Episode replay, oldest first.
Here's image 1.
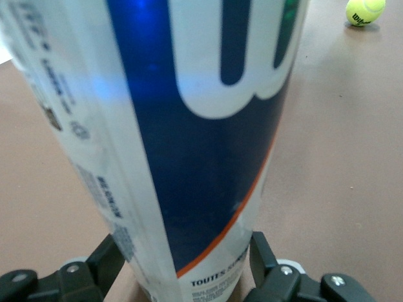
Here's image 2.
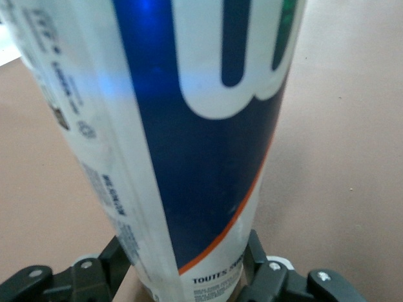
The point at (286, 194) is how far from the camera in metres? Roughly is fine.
~0.23 meters
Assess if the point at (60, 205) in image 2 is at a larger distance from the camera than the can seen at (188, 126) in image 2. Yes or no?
yes
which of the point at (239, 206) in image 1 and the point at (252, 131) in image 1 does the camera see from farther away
the point at (239, 206) in image 1
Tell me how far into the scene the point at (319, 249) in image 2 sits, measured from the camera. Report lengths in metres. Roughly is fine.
~0.19 meters
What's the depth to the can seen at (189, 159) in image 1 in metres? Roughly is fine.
~0.06 meters
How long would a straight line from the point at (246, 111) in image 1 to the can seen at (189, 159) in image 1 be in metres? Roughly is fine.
~0.02 meters
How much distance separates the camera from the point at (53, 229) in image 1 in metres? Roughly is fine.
~0.21 meters
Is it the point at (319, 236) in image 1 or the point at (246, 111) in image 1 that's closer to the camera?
the point at (246, 111) in image 1
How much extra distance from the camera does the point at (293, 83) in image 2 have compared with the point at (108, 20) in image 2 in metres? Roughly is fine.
~0.33 meters
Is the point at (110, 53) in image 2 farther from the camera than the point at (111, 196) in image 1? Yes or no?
no
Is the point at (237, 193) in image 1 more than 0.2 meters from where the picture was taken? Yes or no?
no
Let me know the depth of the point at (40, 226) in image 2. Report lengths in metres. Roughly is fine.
~0.21 meters
